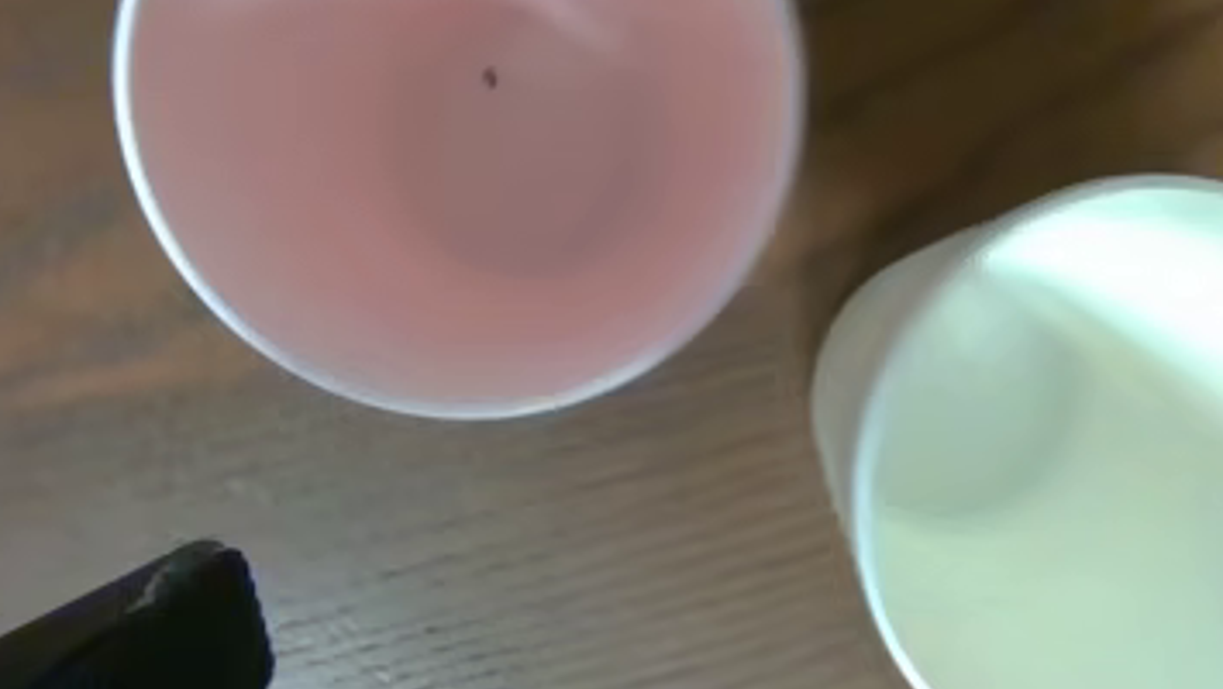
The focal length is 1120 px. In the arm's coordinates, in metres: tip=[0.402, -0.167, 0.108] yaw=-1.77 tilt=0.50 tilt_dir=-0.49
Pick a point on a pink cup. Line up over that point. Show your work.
Pink cup: pixel (466, 67)
Spot straight below the gripper: (668, 452)
Gap right in the picture ~ -0.039 m
Gap up in the picture ~ 0.072 m
Picture right, in the arm's axes = (cos(yaw), sin(yaw)) = (cos(-1.77), sin(-1.77)) = (-0.198, -0.980)
Picture up, in the arm's axes = (-sin(yaw), cos(yaw)) = (0.980, -0.198)
Move = gap right * picture right + gap up * picture up = -0.039 * (-0.198, -0.980) + 0.072 * (0.980, -0.198) = (0.078, 0.024) m
Target = tip + move = (0.402, -0.167) + (0.078, 0.024) = (0.480, -0.143) m
Distance to move = sqrt(0.078**2 + 0.024**2) = 0.082 m
Already lined up (within 0.02 m)? 0.082 >= 0.02, so no
